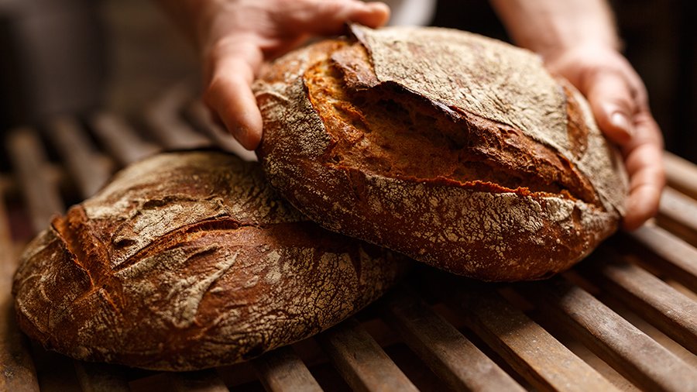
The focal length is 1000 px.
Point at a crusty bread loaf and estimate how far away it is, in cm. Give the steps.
Location: (190, 269)
Endpoints: (16, 278), (403, 259)
Apparent size = √((403 − 16)² + (278 − 259)²) = 387 px
Physical size ≈ 25.0 cm
Distance = focal length × physical size ÷ apparent size = 1000 × 25.0 ÷ 387 = 64.6 cm
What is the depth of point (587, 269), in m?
0.735
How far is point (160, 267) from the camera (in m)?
0.630
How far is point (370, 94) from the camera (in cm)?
65.8
